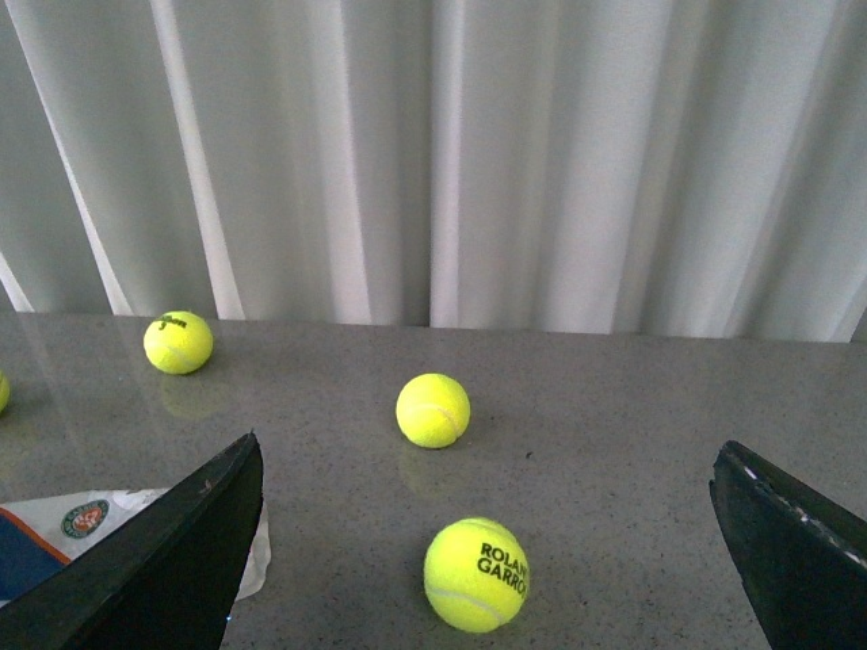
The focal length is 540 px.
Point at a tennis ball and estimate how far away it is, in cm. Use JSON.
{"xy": [477, 572], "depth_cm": 32.8}
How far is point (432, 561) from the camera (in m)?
0.343
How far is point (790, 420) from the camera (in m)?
0.550
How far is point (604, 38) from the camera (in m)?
0.523
